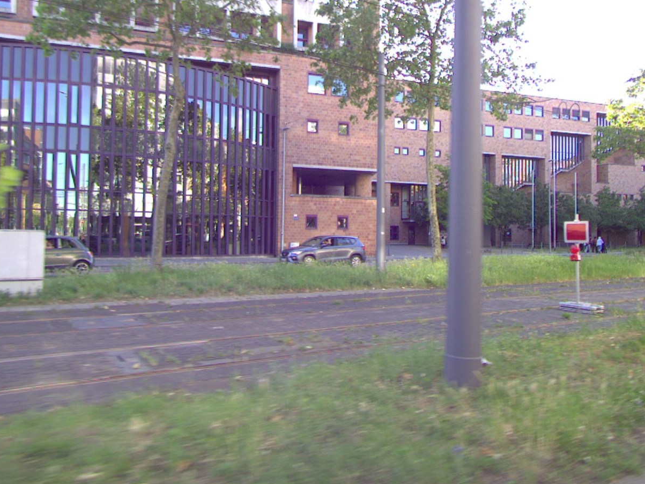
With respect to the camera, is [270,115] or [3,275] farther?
[270,115]

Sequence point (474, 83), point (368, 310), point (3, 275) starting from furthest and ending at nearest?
point (3, 275) > point (368, 310) > point (474, 83)

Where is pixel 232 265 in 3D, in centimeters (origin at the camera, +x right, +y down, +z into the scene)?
(-266, 66, 1558)

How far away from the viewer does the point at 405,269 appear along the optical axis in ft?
56.7

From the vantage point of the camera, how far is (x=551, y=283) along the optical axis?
16446 mm

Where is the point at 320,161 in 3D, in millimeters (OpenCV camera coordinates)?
(-117, -5594, 37932)

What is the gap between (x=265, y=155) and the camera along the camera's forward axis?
36.8 metres

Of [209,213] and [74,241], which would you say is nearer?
[74,241]

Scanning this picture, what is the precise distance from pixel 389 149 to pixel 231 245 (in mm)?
37559

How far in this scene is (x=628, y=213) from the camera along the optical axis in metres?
64.1

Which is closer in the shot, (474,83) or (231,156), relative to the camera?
(474,83)

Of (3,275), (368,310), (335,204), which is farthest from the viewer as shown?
(335,204)

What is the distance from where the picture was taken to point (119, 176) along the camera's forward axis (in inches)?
1194

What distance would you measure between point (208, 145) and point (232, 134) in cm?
215

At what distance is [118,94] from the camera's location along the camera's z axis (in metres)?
34.3

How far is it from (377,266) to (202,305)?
7.35m

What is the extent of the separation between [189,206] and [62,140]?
795 centimetres

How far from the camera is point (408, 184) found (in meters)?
70.0

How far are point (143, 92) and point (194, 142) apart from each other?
4.13 metres

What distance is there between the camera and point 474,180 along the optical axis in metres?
4.69

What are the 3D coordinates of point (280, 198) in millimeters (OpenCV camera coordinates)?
(-2922, -2927, 36745)

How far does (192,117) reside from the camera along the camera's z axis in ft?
107

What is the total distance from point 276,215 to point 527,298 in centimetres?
2576
